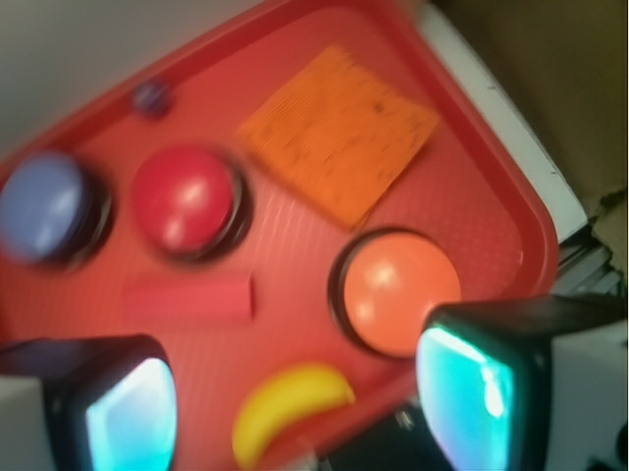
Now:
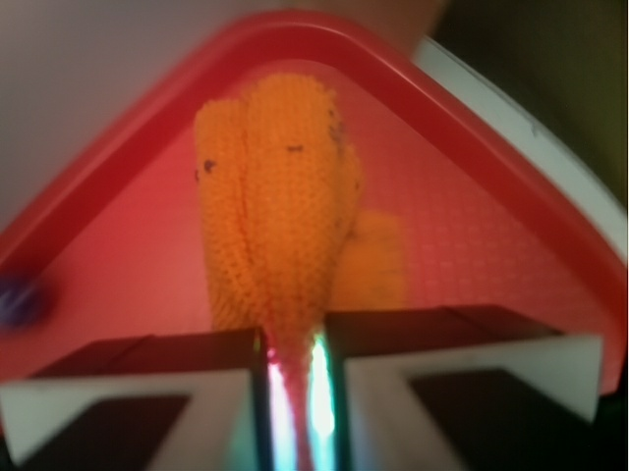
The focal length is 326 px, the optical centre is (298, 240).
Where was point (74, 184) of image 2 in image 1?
[181, 44]
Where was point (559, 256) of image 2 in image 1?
[475, 159]
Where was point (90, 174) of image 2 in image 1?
[191, 40]
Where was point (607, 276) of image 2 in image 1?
[506, 176]
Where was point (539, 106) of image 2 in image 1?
[496, 61]
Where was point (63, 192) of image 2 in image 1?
[173, 47]
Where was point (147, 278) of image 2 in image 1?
[208, 108]
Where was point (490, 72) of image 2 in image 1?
[468, 32]
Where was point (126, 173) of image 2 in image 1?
[211, 46]
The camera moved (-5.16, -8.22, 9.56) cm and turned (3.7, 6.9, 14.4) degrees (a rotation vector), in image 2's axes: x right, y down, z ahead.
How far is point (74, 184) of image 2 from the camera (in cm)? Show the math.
Match in image 1: (181, 44)
Lens distortion: too large to triangulate
Depth by eye ≈ 14.5 cm
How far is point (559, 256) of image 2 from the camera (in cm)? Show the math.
Match in image 1: (475, 159)
Lens distortion: too large to triangulate
Depth by eye ≈ 16.3 cm
